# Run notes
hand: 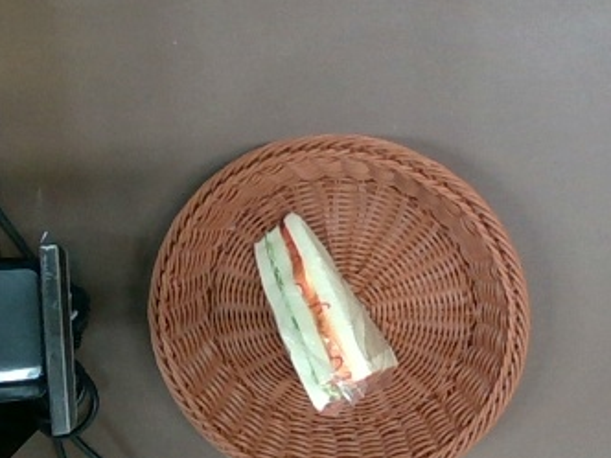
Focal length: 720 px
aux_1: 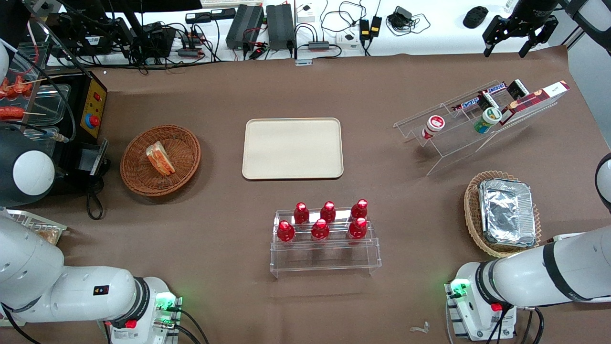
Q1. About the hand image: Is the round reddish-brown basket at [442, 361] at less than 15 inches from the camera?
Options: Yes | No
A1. No

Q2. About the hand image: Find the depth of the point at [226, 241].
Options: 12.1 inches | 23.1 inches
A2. 23.1 inches

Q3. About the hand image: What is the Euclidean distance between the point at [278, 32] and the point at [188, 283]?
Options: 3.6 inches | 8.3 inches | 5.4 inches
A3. 8.3 inches

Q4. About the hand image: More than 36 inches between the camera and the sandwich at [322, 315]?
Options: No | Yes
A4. No

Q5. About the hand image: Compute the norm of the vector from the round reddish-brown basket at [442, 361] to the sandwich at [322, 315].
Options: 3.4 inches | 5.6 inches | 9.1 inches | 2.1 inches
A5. 5.6 inches

